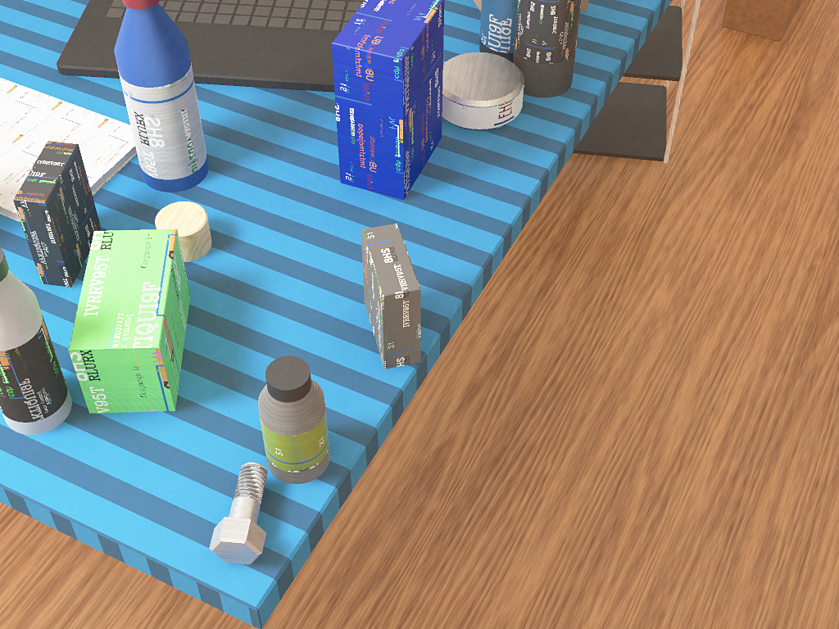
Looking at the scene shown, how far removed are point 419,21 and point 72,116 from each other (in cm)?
36.1

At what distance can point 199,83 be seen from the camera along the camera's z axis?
1163 mm

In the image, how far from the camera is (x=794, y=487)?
189.2 cm

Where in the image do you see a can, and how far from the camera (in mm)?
[481, 91], 1098 mm

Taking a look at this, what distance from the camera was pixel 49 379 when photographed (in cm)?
84.5

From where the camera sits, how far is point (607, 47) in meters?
1.205

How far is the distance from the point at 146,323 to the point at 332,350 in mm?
153

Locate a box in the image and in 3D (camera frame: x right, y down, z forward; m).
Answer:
(392, 296), at (-0.020, -0.013, 0.855)

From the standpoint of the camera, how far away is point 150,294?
34.08 inches

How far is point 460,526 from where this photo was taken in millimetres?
1842

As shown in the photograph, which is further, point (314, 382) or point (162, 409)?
point (162, 409)

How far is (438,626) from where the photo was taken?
67.99 inches

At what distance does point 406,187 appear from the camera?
1044 millimetres

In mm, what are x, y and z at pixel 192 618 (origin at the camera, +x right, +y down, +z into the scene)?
(-336, 450, 1734)

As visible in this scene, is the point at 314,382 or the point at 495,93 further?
the point at 495,93

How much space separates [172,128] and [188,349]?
0.203 meters

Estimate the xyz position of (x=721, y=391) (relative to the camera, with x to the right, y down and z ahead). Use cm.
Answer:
(52.1, 13.2, 202.7)

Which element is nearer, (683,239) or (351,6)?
(351,6)

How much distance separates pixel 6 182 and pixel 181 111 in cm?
18.1
